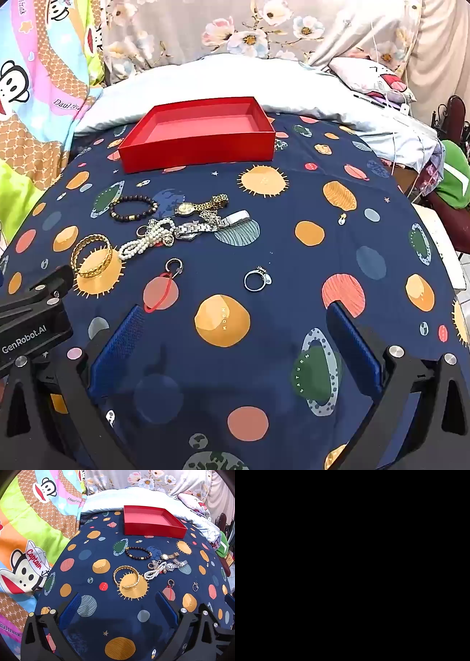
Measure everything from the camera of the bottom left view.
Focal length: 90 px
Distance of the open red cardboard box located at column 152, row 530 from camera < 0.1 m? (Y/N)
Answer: N
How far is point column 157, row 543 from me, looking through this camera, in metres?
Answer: 0.267 m
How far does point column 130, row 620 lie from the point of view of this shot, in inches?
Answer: 5.7 in
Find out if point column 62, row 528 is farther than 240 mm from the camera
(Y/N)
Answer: Y
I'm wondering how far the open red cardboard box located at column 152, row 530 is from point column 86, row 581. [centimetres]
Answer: 25.7 cm
